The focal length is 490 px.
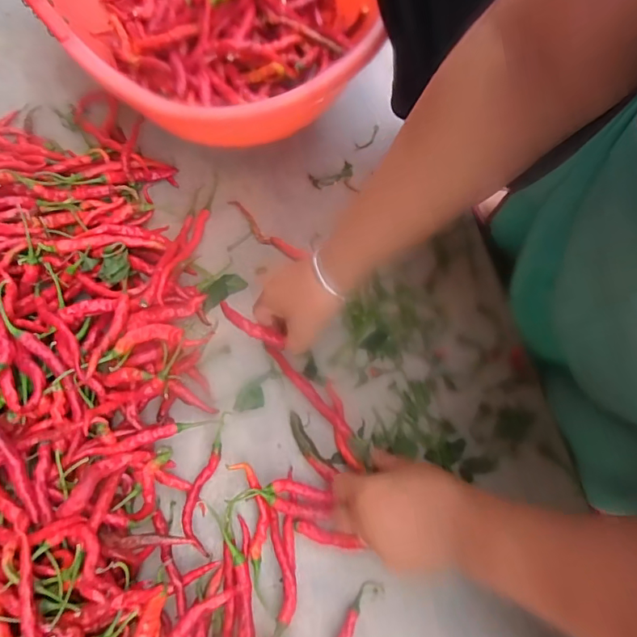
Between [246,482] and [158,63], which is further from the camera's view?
[158,63]

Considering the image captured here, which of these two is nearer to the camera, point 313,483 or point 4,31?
point 313,483

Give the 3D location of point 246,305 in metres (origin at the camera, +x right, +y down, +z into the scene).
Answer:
(-0.080, -0.015, 0.546)

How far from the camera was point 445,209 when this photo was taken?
0.335 metres

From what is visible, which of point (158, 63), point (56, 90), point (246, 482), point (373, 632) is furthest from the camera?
point (56, 90)

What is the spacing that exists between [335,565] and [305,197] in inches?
15.49

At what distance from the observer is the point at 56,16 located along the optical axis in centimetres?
48.2

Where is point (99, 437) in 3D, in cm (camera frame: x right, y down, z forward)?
(-21.0, 11.4, 47.0)

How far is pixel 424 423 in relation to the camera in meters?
0.483

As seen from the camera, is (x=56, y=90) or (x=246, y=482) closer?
(x=246, y=482)

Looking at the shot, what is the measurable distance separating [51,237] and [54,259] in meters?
0.029

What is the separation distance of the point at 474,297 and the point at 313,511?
269 mm

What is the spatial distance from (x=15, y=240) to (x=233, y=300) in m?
0.242

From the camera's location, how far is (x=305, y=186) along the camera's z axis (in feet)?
1.922

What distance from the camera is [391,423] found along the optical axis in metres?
0.487

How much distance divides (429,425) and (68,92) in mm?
631

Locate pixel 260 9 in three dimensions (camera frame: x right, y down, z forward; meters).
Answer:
(-0.062, -0.334, 0.530)

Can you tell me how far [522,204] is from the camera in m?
0.439

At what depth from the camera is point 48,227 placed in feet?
1.825

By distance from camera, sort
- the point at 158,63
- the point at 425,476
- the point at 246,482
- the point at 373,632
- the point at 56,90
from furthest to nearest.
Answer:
the point at 56,90 > the point at 158,63 > the point at 246,482 > the point at 373,632 > the point at 425,476

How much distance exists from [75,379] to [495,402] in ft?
1.325

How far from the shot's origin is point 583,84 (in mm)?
257

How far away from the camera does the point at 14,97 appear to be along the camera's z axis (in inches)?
26.56
